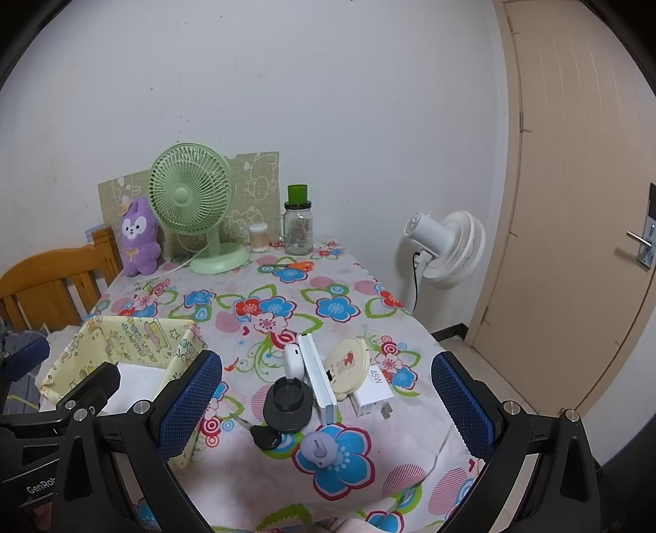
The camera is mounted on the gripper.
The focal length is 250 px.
Query: Judge whether the green desk fan at column 192, row 204 lies more than 230 mm away from the camera. Return JSON.
Result: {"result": true}
Query: Is the slim white rectangular block at column 317, row 377 nearer to the camera than the white floor fan at column 447, row 246, or the other way round? Return JSON.
Result: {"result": "slim white rectangular block"}
Query: Distance of the black key fob at column 265, row 437 from the lens? Use millimeters. Return JSON.
Result: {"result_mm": 232}
Query: Depth estimate for the purple plush rabbit at column 139, row 237, please. Use millimeters. Return JSON.
Result: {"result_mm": 545}
Query: the black round holder at column 287, row 404 vs the round cream compact at column 348, row 367, which is further away
Return JSON.
Result: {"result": "round cream compact"}
